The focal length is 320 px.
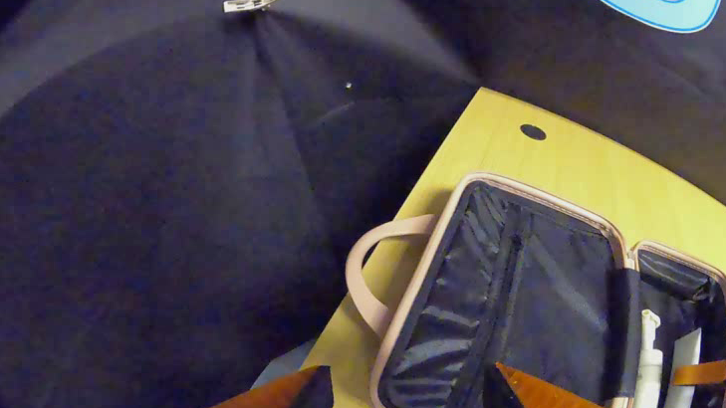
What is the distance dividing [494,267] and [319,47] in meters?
0.50

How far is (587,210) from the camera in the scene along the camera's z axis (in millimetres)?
334

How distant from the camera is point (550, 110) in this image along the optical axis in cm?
61.8

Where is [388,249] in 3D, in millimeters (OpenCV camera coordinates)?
(28, 58, 360)

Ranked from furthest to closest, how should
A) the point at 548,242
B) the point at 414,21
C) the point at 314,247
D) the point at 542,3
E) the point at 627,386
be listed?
the point at 314,247, the point at 414,21, the point at 542,3, the point at 548,242, the point at 627,386

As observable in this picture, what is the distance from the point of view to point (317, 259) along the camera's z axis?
0.70 meters

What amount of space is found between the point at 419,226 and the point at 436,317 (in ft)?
0.43

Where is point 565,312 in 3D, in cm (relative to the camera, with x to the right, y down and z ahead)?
(19.5, 12.0, 25.4)

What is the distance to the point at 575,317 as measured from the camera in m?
0.25

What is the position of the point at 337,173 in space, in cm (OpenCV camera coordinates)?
(-5.5, -7.2, 66.8)

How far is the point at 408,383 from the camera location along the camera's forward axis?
207 millimetres

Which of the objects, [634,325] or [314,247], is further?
[314,247]

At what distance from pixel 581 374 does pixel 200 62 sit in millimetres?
631

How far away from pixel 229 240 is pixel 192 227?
0.08 m

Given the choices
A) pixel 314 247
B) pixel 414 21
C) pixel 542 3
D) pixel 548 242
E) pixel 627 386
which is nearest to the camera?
pixel 627 386

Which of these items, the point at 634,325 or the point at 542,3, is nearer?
the point at 634,325

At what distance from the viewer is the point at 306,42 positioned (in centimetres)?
49.2

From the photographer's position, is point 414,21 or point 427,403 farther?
point 414,21

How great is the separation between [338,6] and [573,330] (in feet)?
2.10

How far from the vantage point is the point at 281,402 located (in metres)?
0.10

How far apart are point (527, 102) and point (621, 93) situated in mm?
233

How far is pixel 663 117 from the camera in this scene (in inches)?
16.28

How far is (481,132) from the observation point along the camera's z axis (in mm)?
562
